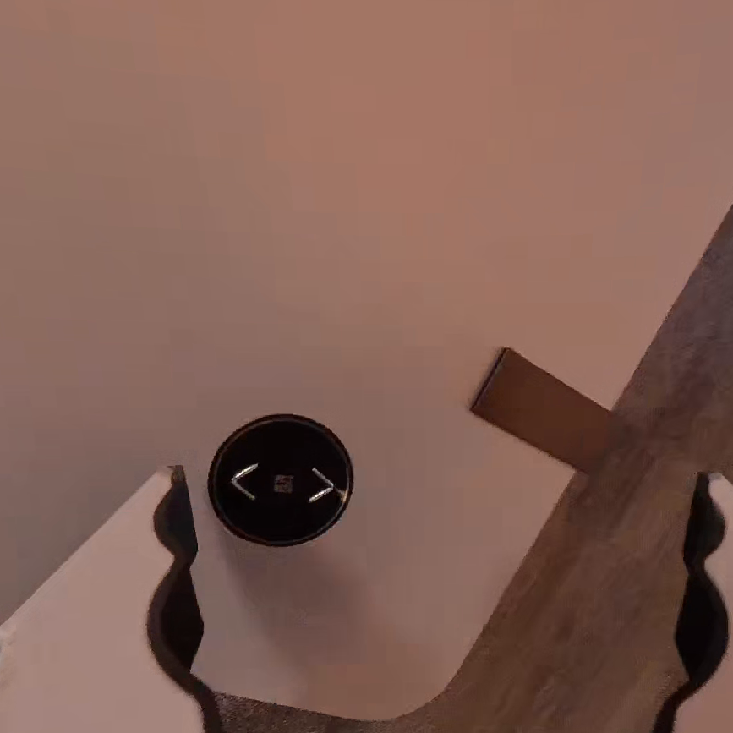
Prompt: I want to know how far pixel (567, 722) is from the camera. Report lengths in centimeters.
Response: The camera is 130.6 cm from pixel (567, 722).

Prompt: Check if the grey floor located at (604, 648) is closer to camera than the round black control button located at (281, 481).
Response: No

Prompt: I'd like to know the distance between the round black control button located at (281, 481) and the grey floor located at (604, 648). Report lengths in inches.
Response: About 53.1 in apart.

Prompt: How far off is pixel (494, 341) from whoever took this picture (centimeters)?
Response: I'd say 18.1 cm.

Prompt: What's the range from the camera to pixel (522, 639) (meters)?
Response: 1.226 m or so.

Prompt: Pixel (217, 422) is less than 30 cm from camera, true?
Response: Yes

